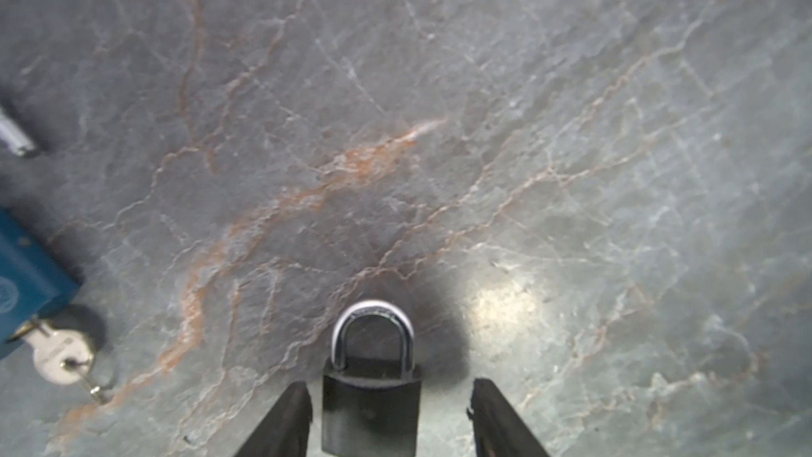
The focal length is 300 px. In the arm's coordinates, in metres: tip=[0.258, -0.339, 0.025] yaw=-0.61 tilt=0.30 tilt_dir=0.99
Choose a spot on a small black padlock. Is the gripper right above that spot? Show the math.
Small black padlock: at (371, 411)
Spot straight below the gripper: (382, 403)
Error right in the image ≈ -0.004 m
Error up in the image ≈ -0.001 m
Image right, in the arm's axes = (cos(yaw), sin(yaw)) = (cos(-0.61), sin(-0.61)) = (0.820, -0.573)
Image up, in the arm's axes = (-sin(yaw), cos(yaw)) = (0.573, 0.820)
Move = error right × image right + error up × image up = -0.004 × (0.820, -0.573) + (-0.001) × (0.573, 0.820) = (-0.004, 0.001) m
New position = tip + move = (0.258, -0.339) + (-0.004, 0.001) = (0.254, -0.338) m
Distance to move = √((-0.004)² + 0.001²) = 0.004 m
Lined up (within 0.02 m)? 0.004 < 0.02, so yes
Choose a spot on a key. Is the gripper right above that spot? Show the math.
Key: at (62, 355)
Spot straight below the gripper: (382, 403)
Error right in the image ≈ -0.104 m
Error up in the image ≈ 0.011 m
Image right, in the arm's axes = (cos(yaw), sin(yaw)) = (cos(-0.61), sin(-0.61)) = (0.820, -0.573)
Image up, in the arm's axes = (-sin(yaw), cos(yaw)) = (0.573, 0.820)
Move = error right × image right + error up × image up = -0.104 × (0.820, -0.573) + 0.011 × (0.573, 0.820) = (-0.079, 0.069) m
New position = tip + move = (0.258, -0.339) + (-0.079, 0.069) = (0.179, -0.270) m
Distance to move = √((-0.079)² + 0.069²) = 0.105 m
Lined up (within 0.02 m)? 0.105 ≥ 0.02, so no
